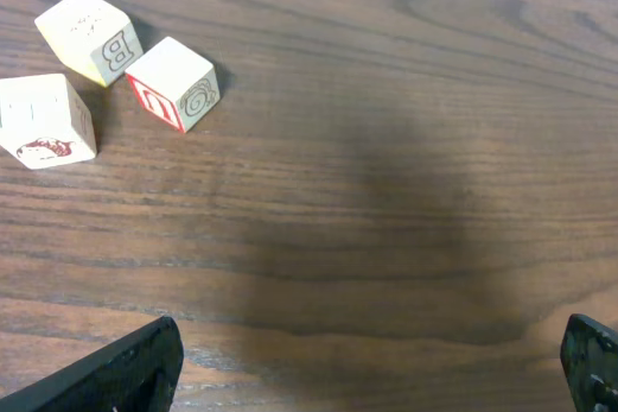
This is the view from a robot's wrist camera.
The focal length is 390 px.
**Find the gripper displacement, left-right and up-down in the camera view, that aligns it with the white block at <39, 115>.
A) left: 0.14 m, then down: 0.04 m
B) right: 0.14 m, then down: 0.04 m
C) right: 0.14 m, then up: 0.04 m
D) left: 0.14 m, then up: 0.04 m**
D) left: 0.14 m, then up: 0.04 m

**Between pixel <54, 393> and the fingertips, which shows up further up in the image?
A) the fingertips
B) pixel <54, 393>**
A) the fingertips

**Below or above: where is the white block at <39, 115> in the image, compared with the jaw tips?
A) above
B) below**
A) above

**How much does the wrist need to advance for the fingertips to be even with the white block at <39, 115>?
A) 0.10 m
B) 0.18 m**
A) 0.10 m

